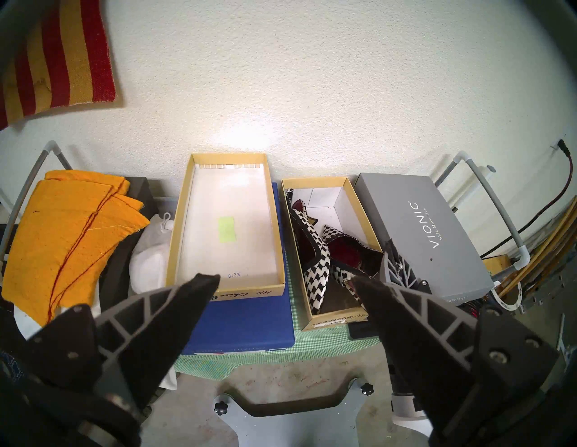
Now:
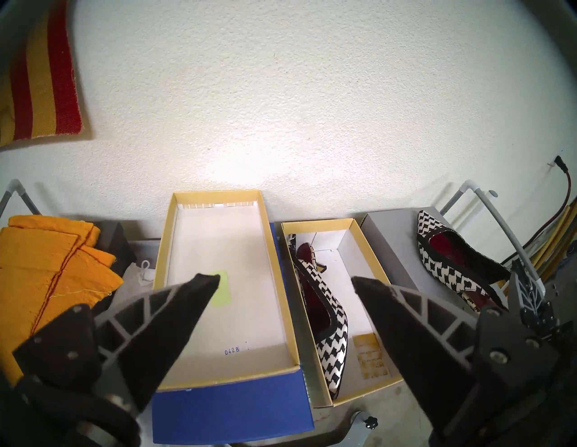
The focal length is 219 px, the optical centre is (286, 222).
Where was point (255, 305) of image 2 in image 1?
[255, 243]
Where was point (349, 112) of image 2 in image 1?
[343, 83]
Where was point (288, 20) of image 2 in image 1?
[286, 6]
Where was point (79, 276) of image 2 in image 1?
[113, 215]
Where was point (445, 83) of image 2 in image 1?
[433, 58]
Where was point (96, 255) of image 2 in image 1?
[127, 201]
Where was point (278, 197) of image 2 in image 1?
[282, 161]
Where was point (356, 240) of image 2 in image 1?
[349, 198]
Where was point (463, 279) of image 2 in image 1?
moved
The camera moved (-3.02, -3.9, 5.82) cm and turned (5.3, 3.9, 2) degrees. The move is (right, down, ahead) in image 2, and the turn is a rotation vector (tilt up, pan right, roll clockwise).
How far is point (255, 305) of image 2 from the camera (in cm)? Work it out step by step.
In image 1: (255, 243)
Lens distortion: small
With the camera's turn undone = (255, 243) rotated by (-5.3, -3.9, -2) degrees = (240, 265)
Shift in y = 265 - 305 = -40 px
Pixels from centre = 265 - 222 = 43 px
Depth = (focal length * move down - pixels from centre * move ahead) / shift = (219 * (-3.9) - 43 * 5.82) / (-40) = (-854.1 - 250.26) / (-40) = -1104.36 / (-40) = 27.6 cm
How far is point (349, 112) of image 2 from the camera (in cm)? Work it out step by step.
In image 1: (343, 83)
Lens distortion: too large to triangulate
Estimated depth: about 31.2 cm
